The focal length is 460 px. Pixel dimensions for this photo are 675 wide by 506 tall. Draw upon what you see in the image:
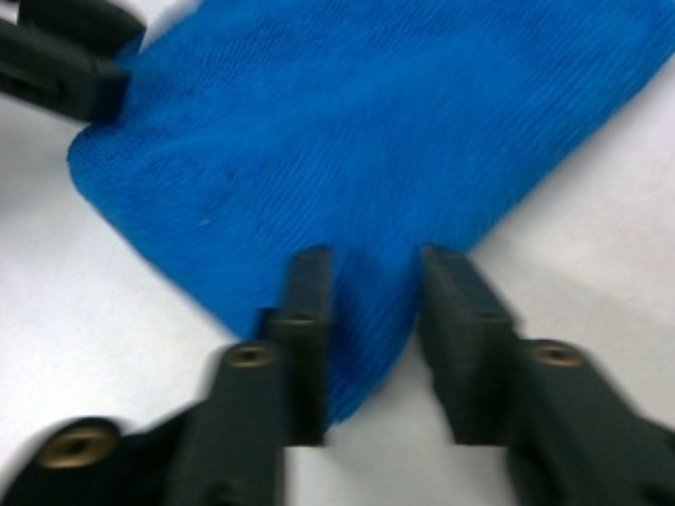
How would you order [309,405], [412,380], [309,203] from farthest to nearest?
[309,203] > [412,380] > [309,405]

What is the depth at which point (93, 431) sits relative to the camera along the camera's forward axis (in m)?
0.061

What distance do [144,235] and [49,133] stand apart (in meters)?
0.103

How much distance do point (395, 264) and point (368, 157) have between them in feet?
0.125

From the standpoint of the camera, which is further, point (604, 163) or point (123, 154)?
point (123, 154)

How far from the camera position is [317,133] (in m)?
0.142

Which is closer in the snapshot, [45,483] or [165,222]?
[45,483]

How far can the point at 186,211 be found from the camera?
144 mm

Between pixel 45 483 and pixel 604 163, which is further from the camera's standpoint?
pixel 604 163

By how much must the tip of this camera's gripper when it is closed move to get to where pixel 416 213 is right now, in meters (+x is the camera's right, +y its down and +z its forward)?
(0.011, -0.016, 0.000)

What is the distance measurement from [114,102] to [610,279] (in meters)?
0.164

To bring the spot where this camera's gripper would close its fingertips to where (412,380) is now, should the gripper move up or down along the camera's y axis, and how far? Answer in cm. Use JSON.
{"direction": "down", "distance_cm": 2.2}

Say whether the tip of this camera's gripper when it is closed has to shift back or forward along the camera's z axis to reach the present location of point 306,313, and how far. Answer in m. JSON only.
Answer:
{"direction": "back", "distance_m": 0.038}

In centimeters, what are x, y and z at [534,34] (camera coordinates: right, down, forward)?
(5.8, -6.4, 13.4)

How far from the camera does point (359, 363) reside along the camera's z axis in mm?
97

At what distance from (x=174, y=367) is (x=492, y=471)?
0.307 ft

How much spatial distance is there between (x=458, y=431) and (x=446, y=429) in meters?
0.039

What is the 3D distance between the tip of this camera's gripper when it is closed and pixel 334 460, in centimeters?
4.7

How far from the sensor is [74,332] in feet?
0.511

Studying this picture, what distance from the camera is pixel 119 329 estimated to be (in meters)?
0.151

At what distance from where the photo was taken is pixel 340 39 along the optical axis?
0.541ft

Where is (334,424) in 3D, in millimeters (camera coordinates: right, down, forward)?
(-1, 42, 111)

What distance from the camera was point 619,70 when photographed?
4.53 inches

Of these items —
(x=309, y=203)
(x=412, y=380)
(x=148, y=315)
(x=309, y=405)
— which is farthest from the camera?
(x=148, y=315)

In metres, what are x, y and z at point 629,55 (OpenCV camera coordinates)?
(0.074, -0.050, 0.116)

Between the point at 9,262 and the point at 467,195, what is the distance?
0.175m

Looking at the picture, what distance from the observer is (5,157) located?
0.208 meters
